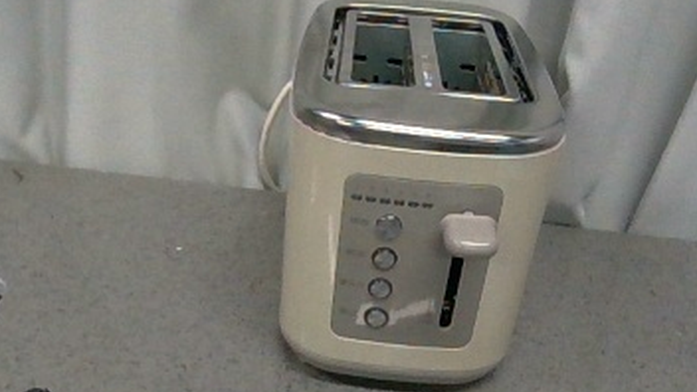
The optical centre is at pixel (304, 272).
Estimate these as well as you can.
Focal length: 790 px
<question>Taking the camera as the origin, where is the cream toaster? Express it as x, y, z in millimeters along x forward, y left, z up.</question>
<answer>[402, -62, 76]</answer>
